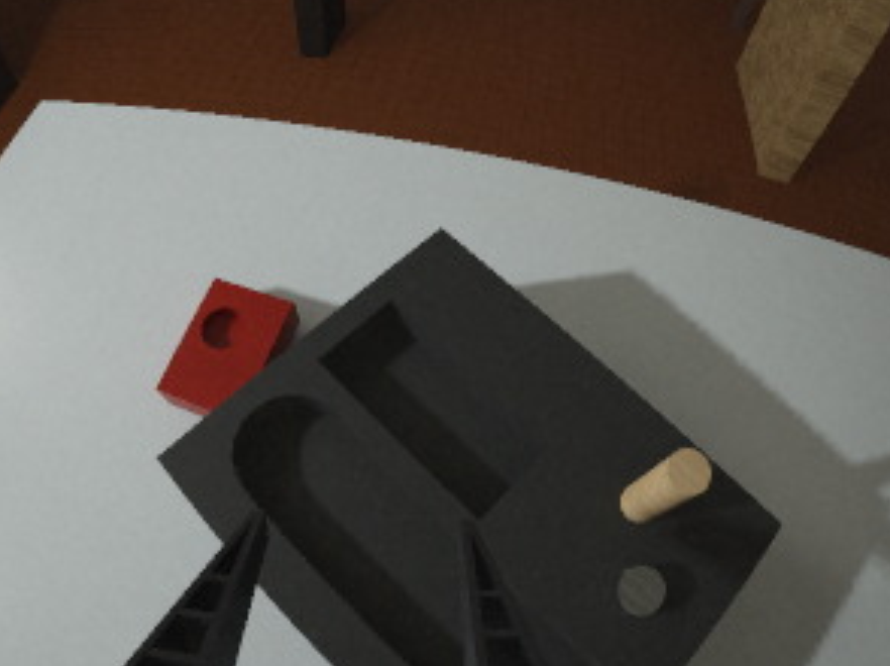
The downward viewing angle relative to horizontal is 62°.
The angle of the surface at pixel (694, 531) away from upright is 90°.
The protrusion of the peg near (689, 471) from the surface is 45 mm.
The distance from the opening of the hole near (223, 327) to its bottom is 8 mm.
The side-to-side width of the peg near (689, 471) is 16 mm.
